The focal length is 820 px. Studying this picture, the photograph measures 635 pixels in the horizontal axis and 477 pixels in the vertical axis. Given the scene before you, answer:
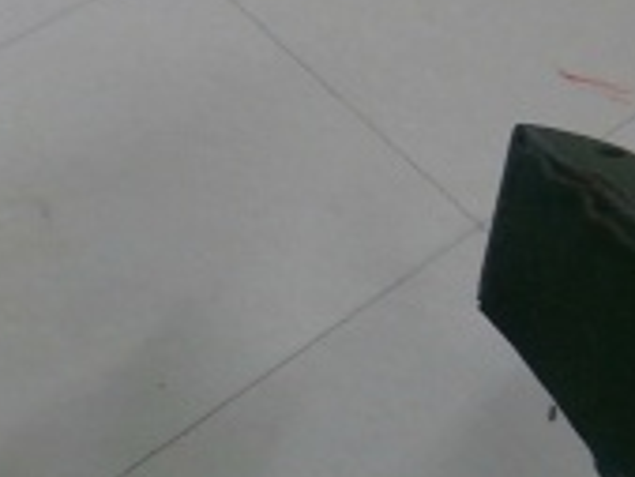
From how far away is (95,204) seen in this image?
0.148 metres

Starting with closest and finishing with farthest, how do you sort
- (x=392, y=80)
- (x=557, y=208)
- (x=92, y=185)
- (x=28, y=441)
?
(x=557, y=208) < (x=28, y=441) < (x=92, y=185) < (x=392, y=80)

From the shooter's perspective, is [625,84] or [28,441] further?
[625,84]

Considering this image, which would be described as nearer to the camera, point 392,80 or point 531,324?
point 531,324

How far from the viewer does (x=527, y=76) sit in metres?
0.174

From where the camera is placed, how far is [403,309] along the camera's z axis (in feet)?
0.474

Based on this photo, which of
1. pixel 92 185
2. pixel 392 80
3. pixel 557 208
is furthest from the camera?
pixel 392 80

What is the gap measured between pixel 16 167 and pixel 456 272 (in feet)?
0.273

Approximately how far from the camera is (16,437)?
0.407ft

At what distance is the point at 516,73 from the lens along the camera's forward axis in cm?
17.4

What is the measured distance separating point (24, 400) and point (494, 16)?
12.3cm

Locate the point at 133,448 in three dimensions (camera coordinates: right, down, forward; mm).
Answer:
(-29, 33, 126)

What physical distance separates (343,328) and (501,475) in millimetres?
32

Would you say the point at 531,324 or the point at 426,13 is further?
the point at 426,13

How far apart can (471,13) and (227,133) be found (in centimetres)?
6.0

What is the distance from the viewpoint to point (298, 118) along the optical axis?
0.536ft

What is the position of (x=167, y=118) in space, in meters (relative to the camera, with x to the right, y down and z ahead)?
(-0.030, -0.024, 0.160)

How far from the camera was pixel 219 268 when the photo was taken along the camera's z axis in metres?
0.145

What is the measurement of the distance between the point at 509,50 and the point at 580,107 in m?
0.018

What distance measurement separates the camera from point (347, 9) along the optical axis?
179 mm

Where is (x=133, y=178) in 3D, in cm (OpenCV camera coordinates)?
(-3.5, -1.2, 15.2)

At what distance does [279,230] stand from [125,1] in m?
0.067

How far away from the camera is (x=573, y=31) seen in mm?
181
